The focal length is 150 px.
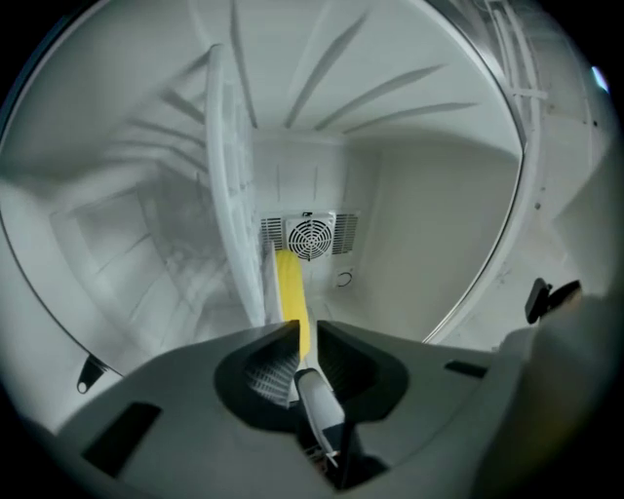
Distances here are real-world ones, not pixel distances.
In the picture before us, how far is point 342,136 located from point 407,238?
181 millimetres

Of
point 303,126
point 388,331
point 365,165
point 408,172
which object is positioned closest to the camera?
point 303,126

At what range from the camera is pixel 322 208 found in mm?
245

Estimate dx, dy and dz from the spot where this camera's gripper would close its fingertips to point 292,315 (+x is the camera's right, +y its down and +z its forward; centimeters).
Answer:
(-3.0, 2.2, 5.2)

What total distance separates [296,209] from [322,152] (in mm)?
97

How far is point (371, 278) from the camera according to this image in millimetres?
304

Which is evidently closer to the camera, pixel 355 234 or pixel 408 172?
pixel 408 172

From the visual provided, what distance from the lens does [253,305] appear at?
0.083 metres

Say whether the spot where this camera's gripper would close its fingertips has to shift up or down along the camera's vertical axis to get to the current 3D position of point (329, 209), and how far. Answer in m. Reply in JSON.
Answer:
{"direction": "up", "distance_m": 0.126}

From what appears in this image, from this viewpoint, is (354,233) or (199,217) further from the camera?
(354,233)

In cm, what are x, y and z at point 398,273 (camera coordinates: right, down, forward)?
(15.0, 4.0, 23.2)

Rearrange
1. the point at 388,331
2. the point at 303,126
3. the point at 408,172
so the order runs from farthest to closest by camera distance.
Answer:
the point at 388,331, the point at 408,172, the point at 303,126

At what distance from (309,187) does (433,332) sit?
30.2 cm

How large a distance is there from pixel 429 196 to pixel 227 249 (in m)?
0.226

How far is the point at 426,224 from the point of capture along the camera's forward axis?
169 mm

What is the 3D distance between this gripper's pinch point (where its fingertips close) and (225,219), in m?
0.096

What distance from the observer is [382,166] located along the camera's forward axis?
0.224m

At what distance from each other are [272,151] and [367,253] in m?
0.265

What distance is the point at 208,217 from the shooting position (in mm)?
200

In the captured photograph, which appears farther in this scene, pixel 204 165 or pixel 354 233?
pixel 354 233

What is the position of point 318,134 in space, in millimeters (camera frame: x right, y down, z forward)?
(9, -160, 170)

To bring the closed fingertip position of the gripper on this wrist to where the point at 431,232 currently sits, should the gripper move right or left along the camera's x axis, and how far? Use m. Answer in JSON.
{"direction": "right", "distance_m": 0.153}

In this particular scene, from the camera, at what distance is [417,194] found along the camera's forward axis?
0.173 meters

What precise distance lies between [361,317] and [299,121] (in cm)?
36.9

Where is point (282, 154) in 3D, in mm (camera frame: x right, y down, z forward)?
(-42, -138, 187)

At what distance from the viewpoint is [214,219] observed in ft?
0.672

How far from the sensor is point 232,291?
28.4 cm
